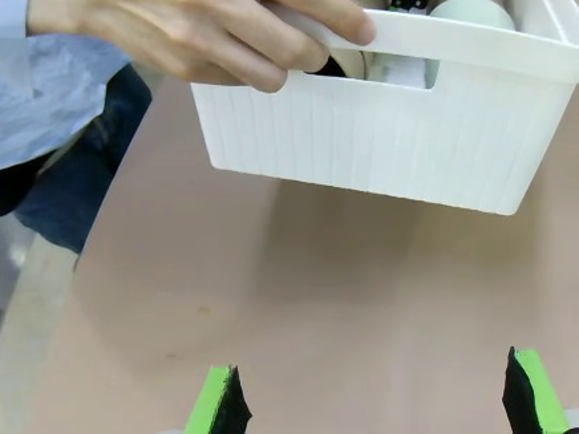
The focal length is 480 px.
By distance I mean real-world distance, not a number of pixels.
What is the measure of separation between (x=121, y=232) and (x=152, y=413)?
22.5 cm

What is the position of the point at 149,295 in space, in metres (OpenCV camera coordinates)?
(-0.157, 0.086, 0.519)

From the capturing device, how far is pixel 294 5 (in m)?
0.23

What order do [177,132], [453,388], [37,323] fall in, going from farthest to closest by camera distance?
[37,323] → [177,132] → [453,388]

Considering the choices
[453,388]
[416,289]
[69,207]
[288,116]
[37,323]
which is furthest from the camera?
[37,323]

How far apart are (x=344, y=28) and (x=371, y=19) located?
0.062 feet

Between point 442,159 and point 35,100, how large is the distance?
1.685 feet

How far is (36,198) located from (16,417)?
1280mm

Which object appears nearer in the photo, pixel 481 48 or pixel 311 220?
pixel 481 48

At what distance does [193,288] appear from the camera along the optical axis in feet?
1.67

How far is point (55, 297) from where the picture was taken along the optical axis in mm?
1685

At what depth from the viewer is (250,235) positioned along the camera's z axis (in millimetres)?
522

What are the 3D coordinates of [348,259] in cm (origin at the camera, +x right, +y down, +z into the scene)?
(5.9, 4.3, 48.3)

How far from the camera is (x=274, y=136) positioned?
35.2 cm

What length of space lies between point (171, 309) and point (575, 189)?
1.496ft

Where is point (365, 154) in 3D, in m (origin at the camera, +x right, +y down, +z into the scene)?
(0.054, -0.045, 0.341)

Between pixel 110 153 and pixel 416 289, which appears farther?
pixel 110 153

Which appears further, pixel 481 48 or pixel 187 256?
pixel 187 256

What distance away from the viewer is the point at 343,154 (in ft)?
1.14

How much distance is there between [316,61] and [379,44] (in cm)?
4.1

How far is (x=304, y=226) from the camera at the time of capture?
51.2 centimetres

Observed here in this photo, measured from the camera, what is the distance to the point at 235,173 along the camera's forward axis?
566 mm

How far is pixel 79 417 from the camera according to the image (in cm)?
46.7
